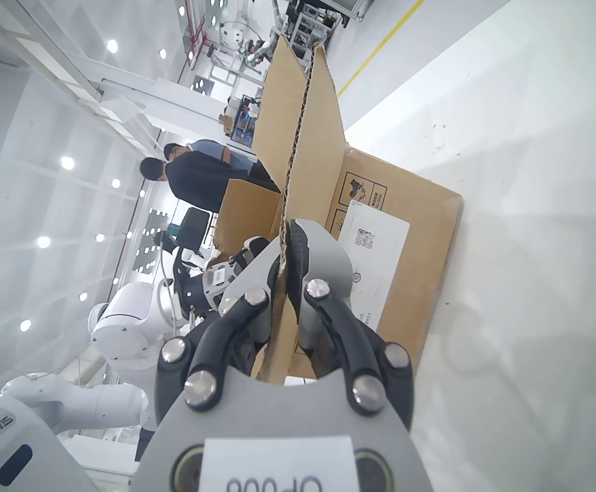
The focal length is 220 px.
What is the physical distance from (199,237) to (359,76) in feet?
9.482

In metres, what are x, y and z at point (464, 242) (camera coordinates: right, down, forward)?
(0.198, 0.003, 0.240)

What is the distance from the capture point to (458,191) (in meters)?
0.265

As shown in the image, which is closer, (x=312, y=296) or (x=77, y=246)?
(x=312, y=296)

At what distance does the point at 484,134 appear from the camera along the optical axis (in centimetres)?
24.6

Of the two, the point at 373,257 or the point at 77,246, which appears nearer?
the point at 373,257

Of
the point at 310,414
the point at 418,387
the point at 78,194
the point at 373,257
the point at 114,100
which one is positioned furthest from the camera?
the point at 78,194

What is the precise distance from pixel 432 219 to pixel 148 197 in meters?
7.372

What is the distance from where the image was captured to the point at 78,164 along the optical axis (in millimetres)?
4258

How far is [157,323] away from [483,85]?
1.759 ft

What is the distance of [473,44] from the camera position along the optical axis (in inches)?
11.15

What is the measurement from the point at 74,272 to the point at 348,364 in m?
6.832

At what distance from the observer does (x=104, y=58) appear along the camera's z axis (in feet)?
12.579

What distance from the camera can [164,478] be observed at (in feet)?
0.138

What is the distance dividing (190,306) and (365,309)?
234 mm

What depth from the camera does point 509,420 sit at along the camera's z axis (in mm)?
157

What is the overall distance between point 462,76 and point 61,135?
18.853 feet

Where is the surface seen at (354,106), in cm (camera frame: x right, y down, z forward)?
(69.2, -139.4, 227.9)

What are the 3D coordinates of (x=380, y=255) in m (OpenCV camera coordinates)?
(0.089, 0.015, 0.215)

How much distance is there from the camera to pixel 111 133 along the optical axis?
4.856m

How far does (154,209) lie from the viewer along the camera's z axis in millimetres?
6286

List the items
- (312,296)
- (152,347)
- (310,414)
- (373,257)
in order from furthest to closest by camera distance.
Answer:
(152,347) > (373,257) > (312,296) > (310,414)

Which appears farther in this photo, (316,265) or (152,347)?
(152,347)
